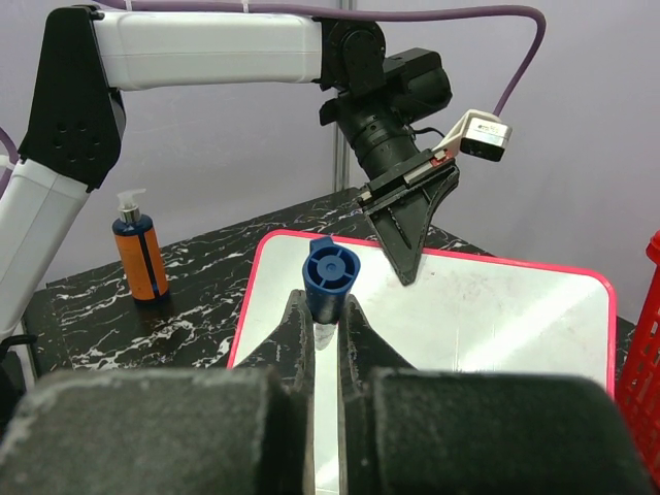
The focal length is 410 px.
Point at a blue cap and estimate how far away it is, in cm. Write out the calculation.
Pixel: (331, 268)
Edges: (302, 273), (351, 287)
Span in the image = sqrt((351 - 302)^2 + (287 - 273)^2) = 51 px
Physical span: about 1.1 cm
Distance from the camera = focal length * physical span / span in the image = 410 * 1.1 / 51 = 8.8 cm
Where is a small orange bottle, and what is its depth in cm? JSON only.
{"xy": [134, 231], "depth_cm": 57.6}
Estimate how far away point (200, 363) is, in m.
0.54
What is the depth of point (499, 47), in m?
0.65
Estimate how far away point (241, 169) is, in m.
0.87
